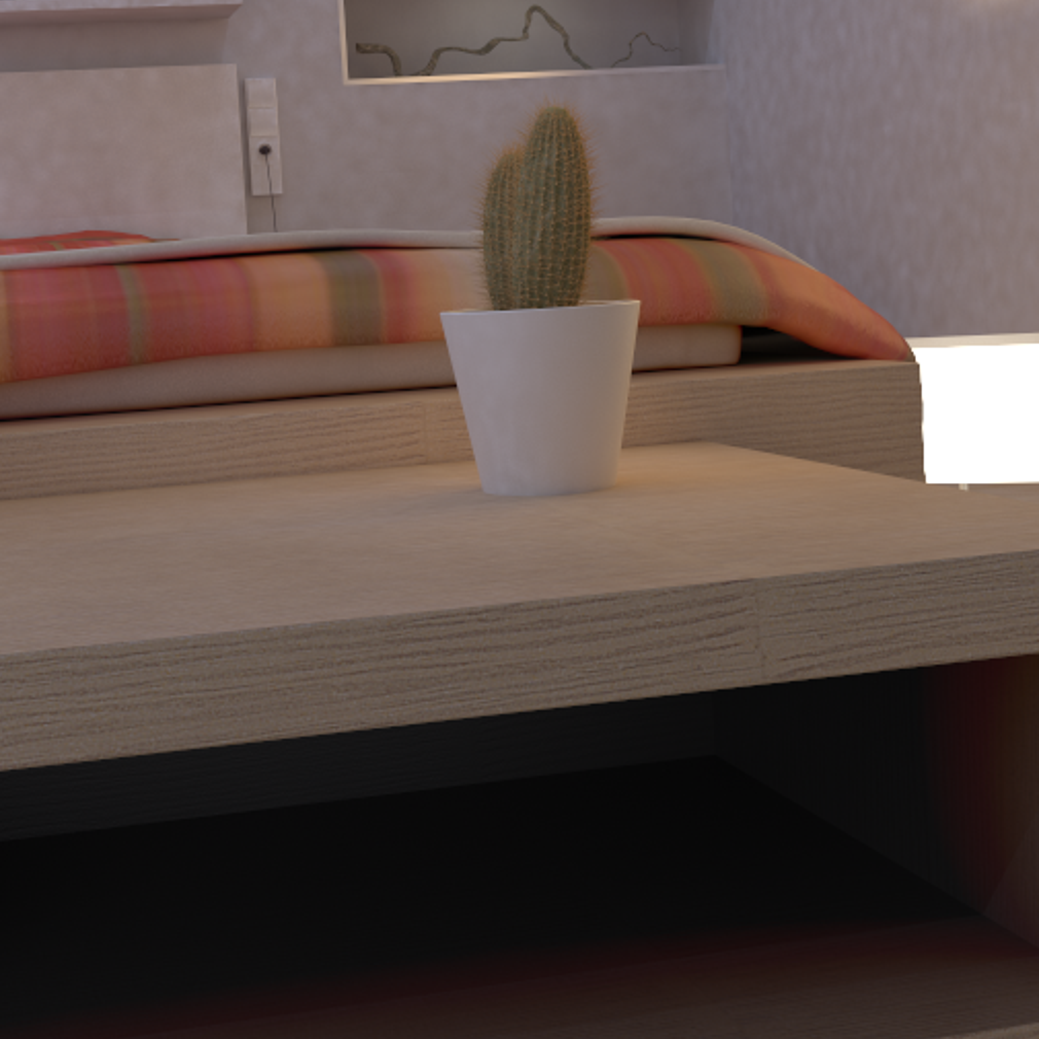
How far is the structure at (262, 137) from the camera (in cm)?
453.2
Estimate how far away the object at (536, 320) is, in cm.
131.6
